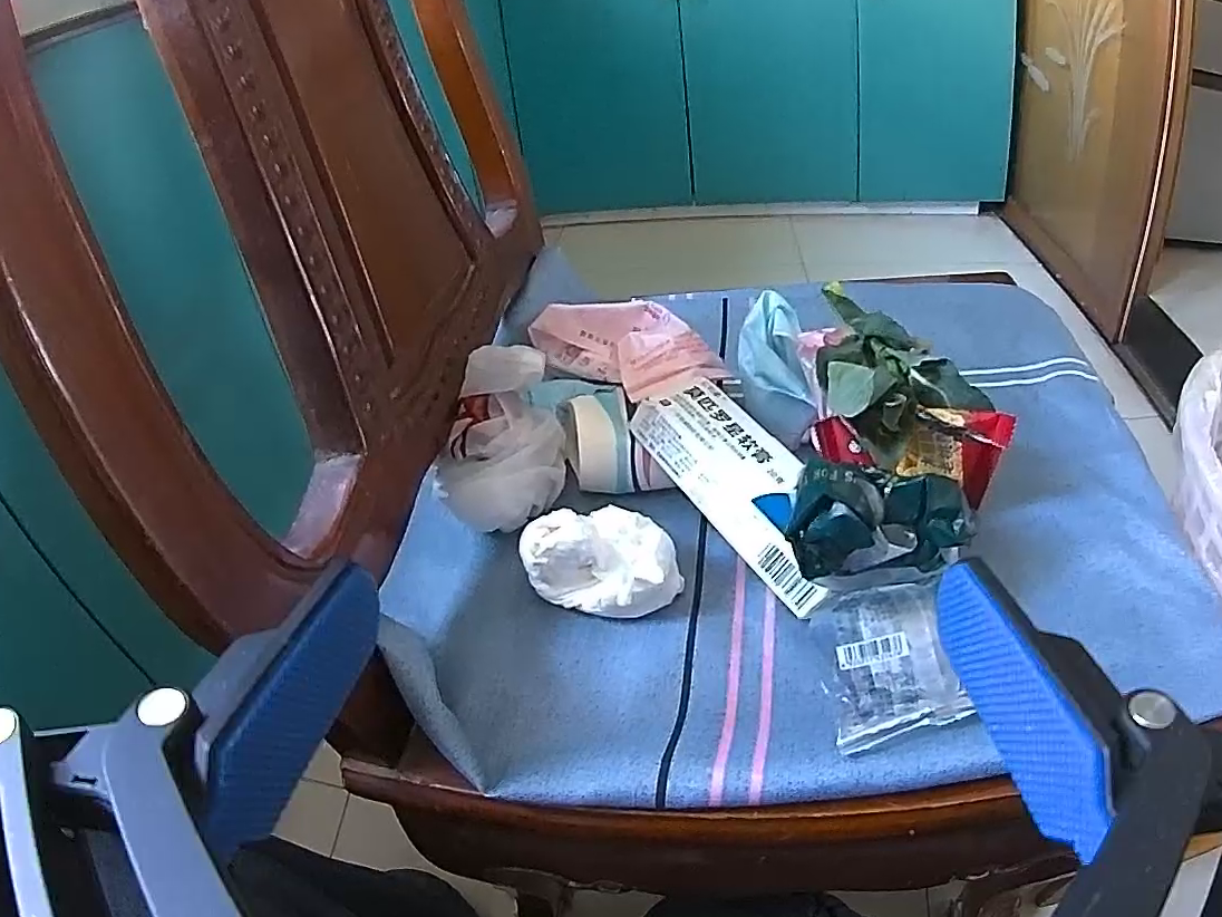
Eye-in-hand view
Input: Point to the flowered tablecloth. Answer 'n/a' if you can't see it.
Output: n/a
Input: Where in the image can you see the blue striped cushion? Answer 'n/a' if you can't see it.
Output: (614, 705)
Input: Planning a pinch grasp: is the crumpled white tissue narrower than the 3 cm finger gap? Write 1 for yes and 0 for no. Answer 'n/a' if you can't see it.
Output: 0
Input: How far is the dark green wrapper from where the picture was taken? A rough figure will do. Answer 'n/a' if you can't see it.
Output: 26 cm
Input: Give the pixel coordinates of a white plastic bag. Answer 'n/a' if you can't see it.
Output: (497, 454)
